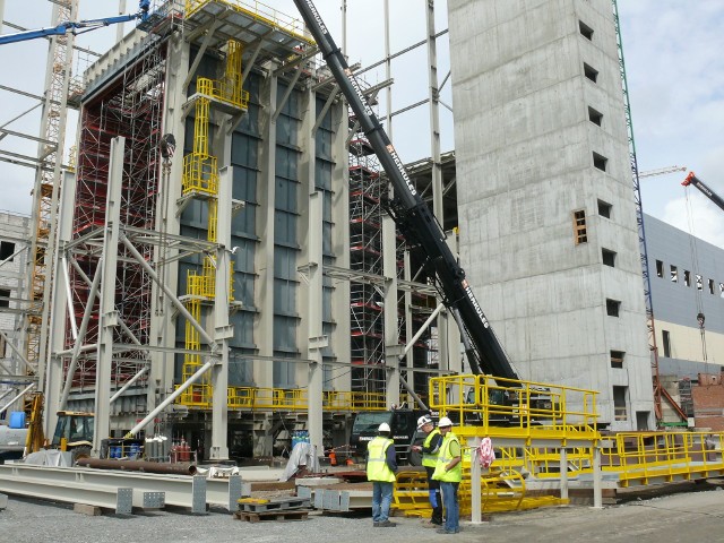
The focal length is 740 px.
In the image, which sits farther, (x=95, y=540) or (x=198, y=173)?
(x=198, y=173)

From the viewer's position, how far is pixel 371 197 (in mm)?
43750

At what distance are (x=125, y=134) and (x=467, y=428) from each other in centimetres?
3156

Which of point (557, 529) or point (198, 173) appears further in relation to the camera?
point (198, 173)

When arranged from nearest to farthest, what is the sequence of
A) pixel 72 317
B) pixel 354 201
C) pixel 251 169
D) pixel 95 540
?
pixel 95 540
pixel 72 317
pixel 251 169
pixel 354 201

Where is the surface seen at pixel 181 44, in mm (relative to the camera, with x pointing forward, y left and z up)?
(33812, 8232, 10348)

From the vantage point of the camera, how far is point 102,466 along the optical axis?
18344mm

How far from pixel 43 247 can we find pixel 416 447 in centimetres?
3355

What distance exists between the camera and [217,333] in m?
25.1

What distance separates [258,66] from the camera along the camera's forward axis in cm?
3750

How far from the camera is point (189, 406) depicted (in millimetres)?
28797

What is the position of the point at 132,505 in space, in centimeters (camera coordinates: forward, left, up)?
(1320, 408, -416)

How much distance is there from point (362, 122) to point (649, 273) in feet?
104

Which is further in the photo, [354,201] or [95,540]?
[354,201]

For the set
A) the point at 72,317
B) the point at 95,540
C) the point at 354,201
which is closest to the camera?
the point at 95,540

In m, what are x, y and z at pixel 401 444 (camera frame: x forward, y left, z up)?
(23.52, -1.24, -5.47)

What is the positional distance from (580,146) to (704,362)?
27.2 m

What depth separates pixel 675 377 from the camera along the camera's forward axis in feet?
159

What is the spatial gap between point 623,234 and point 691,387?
13.9 m

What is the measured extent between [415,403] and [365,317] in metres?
6.41

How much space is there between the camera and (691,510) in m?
14.0

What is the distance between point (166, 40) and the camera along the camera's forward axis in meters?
34.1

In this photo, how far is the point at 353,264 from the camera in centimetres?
4403
